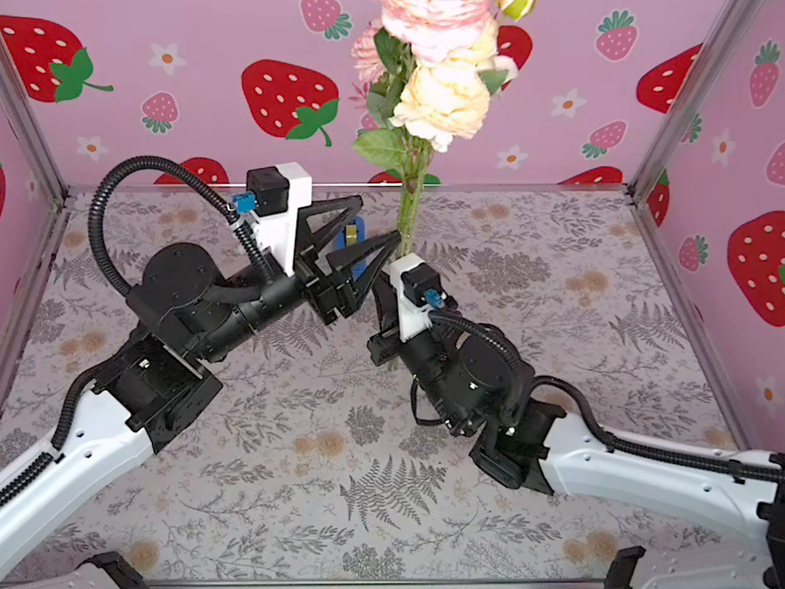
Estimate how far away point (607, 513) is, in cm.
84.2
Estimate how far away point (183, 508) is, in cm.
84.7
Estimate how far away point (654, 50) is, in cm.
104.2
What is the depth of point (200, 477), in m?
0.872
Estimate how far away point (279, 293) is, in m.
0.534
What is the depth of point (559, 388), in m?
0.627
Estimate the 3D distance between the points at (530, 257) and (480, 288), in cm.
12.6
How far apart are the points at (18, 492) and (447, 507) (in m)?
0.597
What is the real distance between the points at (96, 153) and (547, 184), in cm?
91.8
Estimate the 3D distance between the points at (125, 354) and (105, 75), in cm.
70.6
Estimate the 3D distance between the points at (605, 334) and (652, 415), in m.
0.145
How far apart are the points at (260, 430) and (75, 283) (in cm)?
43.7
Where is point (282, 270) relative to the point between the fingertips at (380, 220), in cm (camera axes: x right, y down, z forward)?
-9.0, 4.6, -4.0
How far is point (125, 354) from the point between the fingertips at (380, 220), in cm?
25.7
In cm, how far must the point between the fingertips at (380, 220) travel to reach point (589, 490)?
30.8
